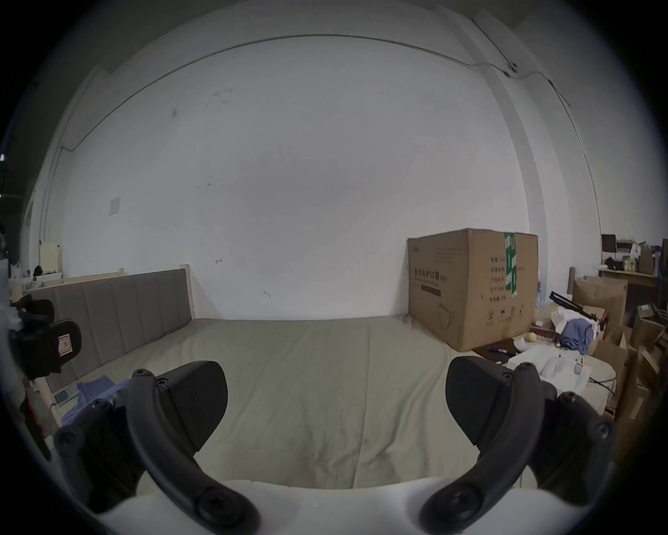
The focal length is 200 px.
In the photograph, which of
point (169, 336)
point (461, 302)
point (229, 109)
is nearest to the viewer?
point (461, 302)

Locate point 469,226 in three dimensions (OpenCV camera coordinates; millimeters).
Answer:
(991, -301, 1208)

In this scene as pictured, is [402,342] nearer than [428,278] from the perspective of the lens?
Yes

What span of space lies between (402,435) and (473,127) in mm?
2086

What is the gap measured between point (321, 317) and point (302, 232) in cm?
54.1

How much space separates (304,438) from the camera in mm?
326

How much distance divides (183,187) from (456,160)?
6.764 ft

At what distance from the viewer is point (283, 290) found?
47.42 inches

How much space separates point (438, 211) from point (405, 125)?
692mm

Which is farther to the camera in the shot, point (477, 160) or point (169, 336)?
point (477, 160)

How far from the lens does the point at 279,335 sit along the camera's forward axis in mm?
944

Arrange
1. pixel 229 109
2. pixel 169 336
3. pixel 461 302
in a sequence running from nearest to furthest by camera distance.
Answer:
1. pixel 461 302
2. pixel 169 336
3. pixel 229 109

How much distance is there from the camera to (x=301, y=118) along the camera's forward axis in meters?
1.14

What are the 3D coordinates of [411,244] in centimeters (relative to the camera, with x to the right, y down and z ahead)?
(48.8, -14.8, 117.9)

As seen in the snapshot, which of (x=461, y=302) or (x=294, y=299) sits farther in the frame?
(x=294, y=299)

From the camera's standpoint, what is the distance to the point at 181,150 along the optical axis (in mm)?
1094

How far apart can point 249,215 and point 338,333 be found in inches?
34.95

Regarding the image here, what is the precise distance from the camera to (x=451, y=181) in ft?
3.90

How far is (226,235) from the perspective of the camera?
116.5 centimetres

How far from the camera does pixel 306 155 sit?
115.9 centimetres

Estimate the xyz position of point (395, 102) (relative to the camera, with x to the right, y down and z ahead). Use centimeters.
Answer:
(47.9, -128.0, 113.8)

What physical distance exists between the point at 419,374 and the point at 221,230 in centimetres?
133.0

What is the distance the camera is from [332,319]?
1171 millimetres
